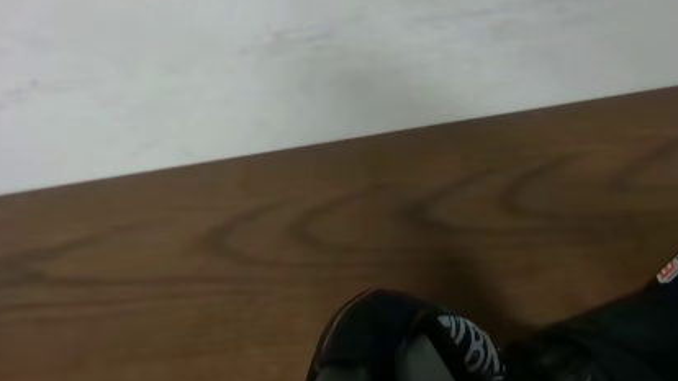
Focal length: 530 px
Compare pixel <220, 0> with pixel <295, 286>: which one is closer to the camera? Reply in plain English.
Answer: Pixel <220, 0> sits closer.
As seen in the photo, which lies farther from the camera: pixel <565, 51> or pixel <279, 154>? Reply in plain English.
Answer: Pixel <279, 154>, by depth.
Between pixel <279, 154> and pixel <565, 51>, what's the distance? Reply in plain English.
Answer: They're about 308mm apart.
